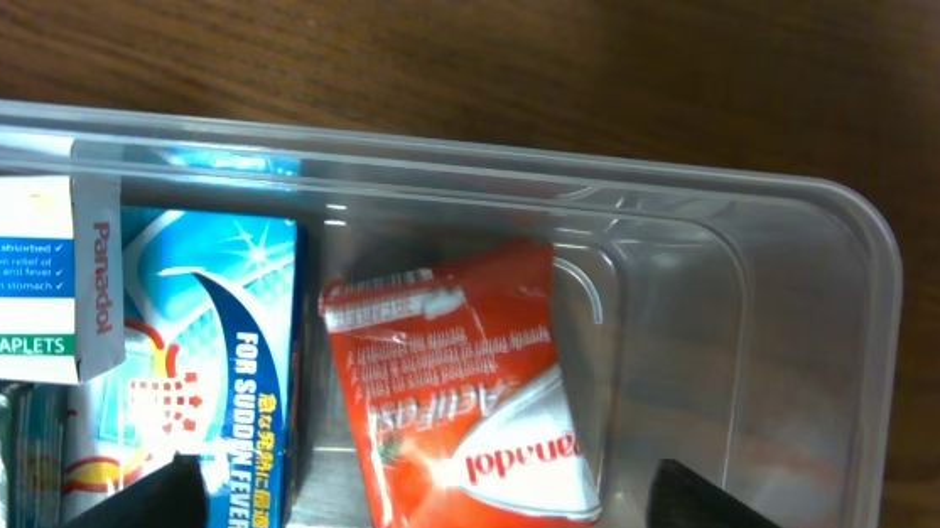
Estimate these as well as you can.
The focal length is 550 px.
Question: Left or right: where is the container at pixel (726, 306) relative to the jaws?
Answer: right

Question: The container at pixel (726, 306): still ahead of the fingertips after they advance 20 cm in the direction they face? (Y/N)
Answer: N

